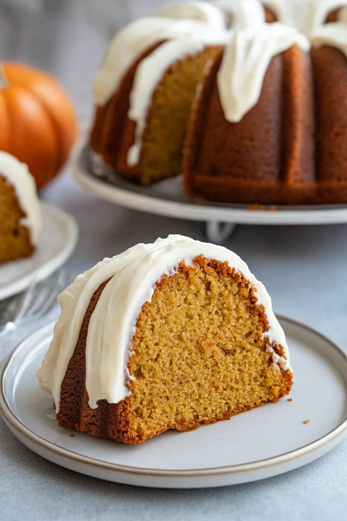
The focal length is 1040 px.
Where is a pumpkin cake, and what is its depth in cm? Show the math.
Pixel: (164, 344)
Edges: (37, 373), (274, 317)
Span in the image = √((274 - 37)² + (373 - 317)²) = 244 px
True span ≈ 10.0 cm
Distance from the camera = focal length · true span / span in the image = 1040 · 10.0 / 244 = 42.6 cm
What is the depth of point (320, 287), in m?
0.573
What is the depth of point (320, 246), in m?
0.625
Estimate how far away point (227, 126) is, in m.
0.574
